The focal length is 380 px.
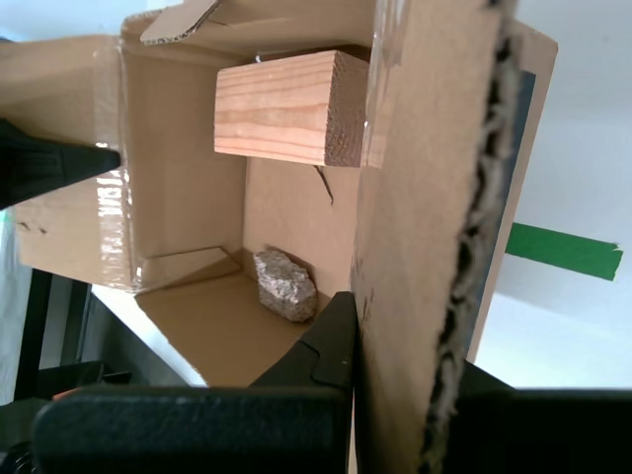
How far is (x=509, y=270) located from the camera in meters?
0.194

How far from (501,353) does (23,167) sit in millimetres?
298

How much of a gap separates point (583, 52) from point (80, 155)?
0.929 ft

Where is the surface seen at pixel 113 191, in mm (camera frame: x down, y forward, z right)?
(-36, 276, -150)

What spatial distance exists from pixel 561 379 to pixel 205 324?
0.224 meters

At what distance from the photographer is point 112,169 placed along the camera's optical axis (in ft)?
0.880

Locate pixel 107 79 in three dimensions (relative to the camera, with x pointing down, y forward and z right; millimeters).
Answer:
(-107, 253, -142)

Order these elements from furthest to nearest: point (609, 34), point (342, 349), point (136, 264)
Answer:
point (136, 264) → point (609, 34) → point (342, 349)

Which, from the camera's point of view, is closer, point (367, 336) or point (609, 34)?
point (367, 336)

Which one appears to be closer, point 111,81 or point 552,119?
point 552,119

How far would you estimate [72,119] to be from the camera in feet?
0.857

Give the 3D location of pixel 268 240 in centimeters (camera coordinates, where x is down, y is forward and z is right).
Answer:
(-0.1, 33.0, -4.6)

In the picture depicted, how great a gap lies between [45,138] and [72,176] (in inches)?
1.53

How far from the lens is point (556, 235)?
176 millimetres

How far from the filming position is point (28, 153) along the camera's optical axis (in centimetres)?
23.5

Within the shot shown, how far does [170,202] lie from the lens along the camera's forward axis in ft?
0.989

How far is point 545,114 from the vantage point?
17.1 cm

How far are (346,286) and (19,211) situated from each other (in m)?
0.245

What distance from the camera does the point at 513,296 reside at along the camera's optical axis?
0.195 meters

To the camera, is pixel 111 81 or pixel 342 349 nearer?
pixel 342 349

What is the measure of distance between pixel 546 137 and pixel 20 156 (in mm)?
291

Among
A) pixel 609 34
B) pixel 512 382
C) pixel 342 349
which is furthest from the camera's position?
pixel 512 382

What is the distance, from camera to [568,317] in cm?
17.8
